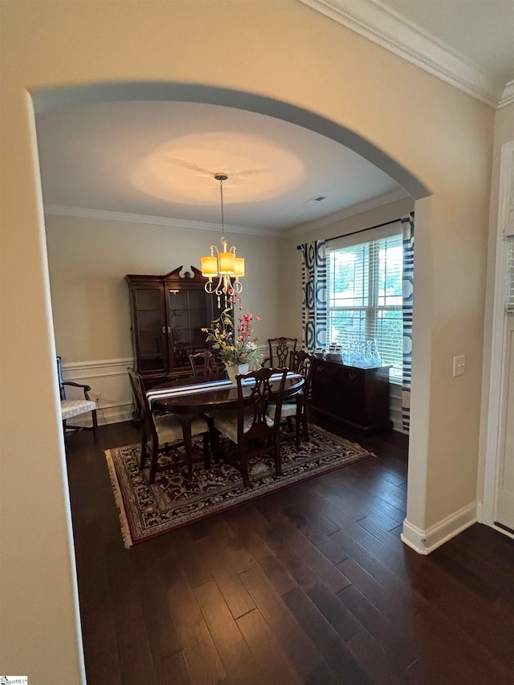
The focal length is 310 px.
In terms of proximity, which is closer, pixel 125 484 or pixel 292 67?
pixel 292 67

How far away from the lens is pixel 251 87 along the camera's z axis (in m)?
1.12

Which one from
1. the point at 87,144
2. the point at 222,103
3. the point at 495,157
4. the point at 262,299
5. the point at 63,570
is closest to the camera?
the point at 63,570

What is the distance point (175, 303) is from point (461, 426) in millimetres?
3443

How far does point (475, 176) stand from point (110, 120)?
2.32 m

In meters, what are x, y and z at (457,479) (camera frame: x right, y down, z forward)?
(1.30, 0.89, 2.01)

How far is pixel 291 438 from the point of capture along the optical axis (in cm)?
346

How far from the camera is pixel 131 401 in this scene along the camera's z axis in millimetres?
4348

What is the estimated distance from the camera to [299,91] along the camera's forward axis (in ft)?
3.98

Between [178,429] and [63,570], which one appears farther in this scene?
[178,429]

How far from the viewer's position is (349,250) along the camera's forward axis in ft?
13.8

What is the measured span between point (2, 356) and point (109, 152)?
2280 mm

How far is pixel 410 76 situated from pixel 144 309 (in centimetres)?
349

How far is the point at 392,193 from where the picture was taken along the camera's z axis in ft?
11.4

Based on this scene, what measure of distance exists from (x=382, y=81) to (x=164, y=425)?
108 inches

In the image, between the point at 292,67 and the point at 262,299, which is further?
the point at 262,299

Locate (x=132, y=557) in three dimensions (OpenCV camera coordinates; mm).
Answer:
(-765, 1318, 1897)

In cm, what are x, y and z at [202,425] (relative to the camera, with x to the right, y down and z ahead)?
(-51, 77, 289)

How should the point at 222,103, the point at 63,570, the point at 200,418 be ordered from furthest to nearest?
1. the point at 200,418
2. the point at 222,103
3. the point at 63,570

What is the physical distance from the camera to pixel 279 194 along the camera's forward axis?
345 centimetres

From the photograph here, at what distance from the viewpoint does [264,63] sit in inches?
44.9

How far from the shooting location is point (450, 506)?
1986mm

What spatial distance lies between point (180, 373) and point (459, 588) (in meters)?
3.44
